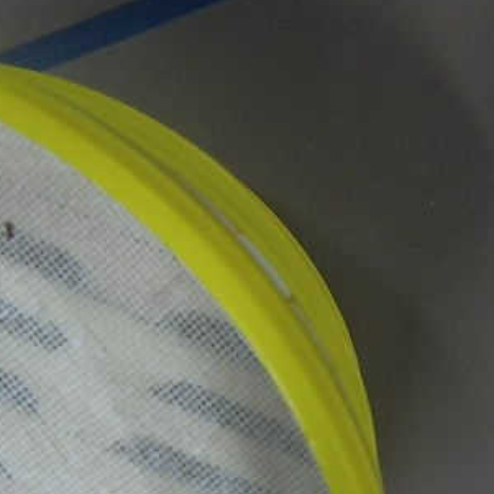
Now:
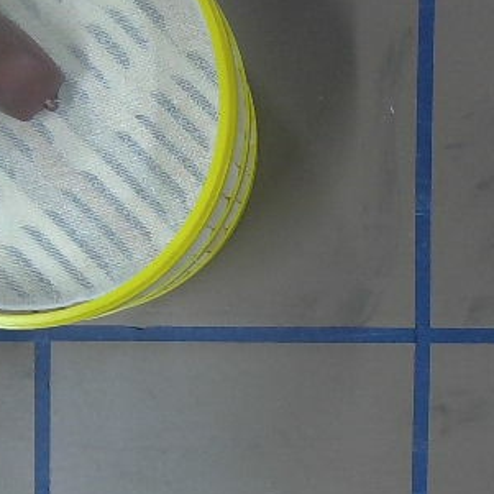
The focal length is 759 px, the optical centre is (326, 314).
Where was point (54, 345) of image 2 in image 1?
out of view
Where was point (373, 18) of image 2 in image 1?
[476, 18]
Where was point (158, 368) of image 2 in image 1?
out of view
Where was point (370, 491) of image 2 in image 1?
out of view
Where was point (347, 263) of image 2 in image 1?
out of view
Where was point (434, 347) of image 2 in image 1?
out of view
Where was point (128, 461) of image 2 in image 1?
out of view
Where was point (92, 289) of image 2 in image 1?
out of view
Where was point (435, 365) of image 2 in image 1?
out of view
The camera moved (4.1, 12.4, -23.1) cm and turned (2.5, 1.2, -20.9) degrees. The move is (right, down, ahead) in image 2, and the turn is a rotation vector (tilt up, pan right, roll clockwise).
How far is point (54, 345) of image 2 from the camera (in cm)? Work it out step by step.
Same point in image 1: out of view, so can't triangulate
Depth by eye ≈ 48.6 cm
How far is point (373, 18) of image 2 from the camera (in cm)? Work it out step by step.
Same point in image 1: (476, 18)
Lens distortion: small
With the camera's turn undone = (476, 18) rotated by (-2.5, -1.2, 20.9) degrees = (546, 125)
Shift in x = 546 - 373 = 173 px
Pixels from centre = 546 - 326 = 220 px
Depth = (focal length × move right - pixels from centre × move ahead) / shift = (759 × 4.1 - 220 × (-23.1)) / 173 = (3111.9 - (-5082)) / 173 = 8193.9 / 173 = 47.4 cm
